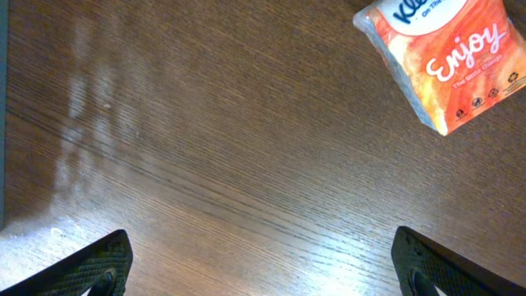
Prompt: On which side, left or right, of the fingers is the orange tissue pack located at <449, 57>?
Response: Right.

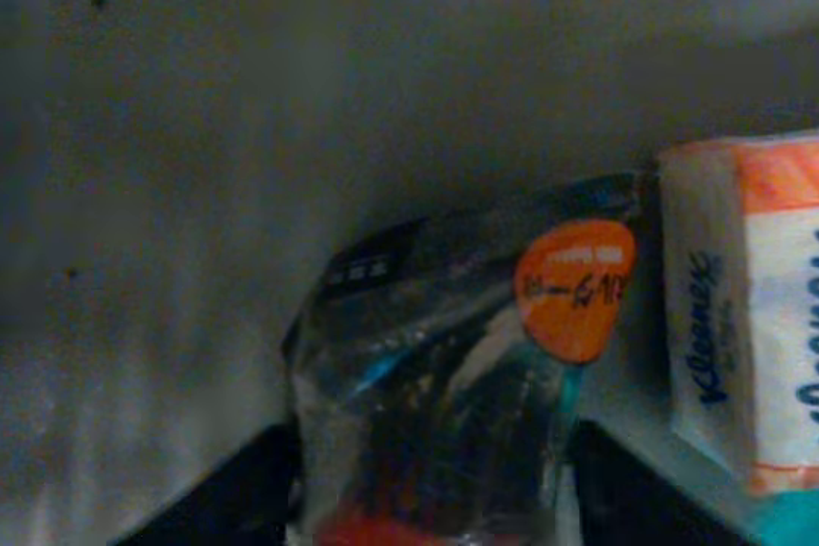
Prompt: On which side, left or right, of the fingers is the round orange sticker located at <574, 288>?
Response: Right.

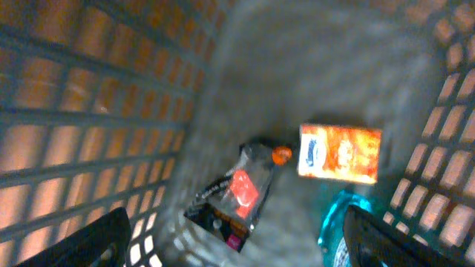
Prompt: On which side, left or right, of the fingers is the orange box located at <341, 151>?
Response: Right.

